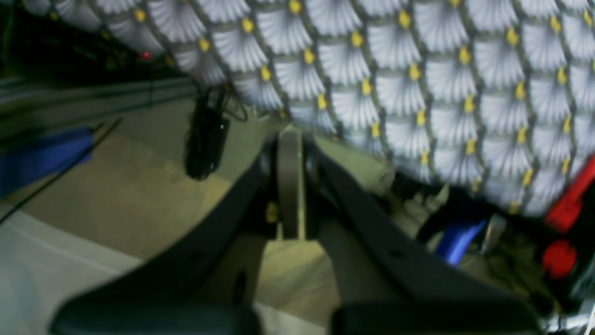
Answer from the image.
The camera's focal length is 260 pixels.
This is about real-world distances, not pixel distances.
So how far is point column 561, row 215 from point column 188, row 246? 24.9 centimeters
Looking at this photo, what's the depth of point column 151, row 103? 47.0 centimeters
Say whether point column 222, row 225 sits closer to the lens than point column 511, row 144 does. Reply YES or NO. YES
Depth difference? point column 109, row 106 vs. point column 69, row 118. 6.0 centimeters
